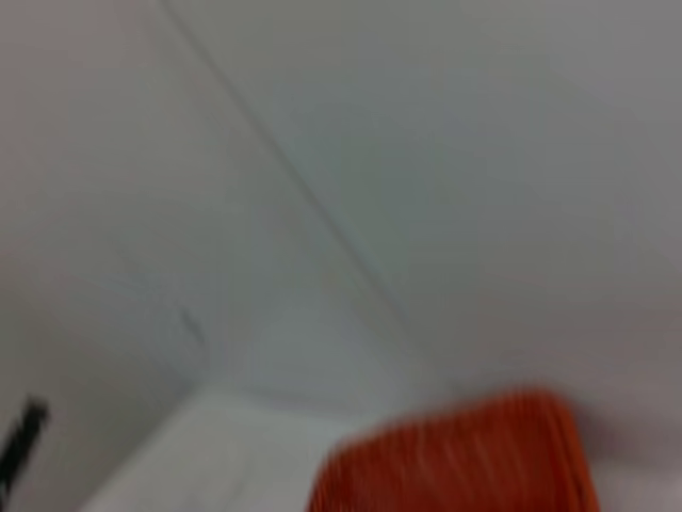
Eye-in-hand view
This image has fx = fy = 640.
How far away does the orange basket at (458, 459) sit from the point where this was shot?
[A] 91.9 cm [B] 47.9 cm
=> B
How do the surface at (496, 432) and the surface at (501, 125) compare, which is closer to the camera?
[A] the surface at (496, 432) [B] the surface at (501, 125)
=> B
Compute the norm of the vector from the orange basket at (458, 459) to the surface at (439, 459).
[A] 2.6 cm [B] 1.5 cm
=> B
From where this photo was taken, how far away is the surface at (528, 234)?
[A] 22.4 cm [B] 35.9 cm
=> B
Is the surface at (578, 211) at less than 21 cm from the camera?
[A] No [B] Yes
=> A
